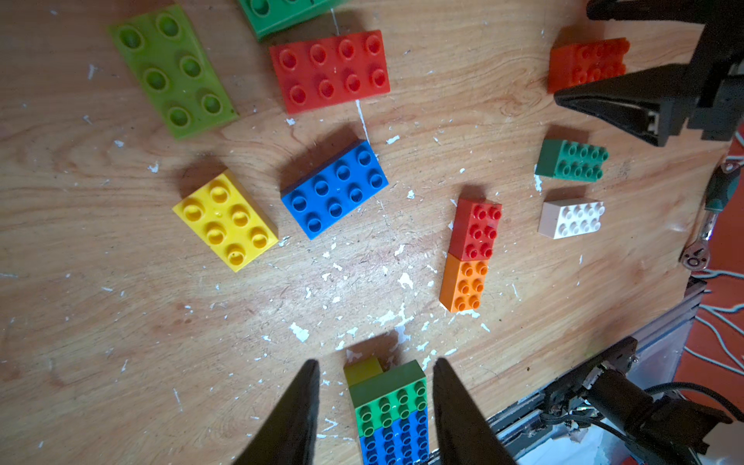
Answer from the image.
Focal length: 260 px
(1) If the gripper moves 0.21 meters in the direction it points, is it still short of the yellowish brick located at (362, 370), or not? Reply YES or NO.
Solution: NO
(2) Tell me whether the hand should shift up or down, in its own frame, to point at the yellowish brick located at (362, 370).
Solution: down
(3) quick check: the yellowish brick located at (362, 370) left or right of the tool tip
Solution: left
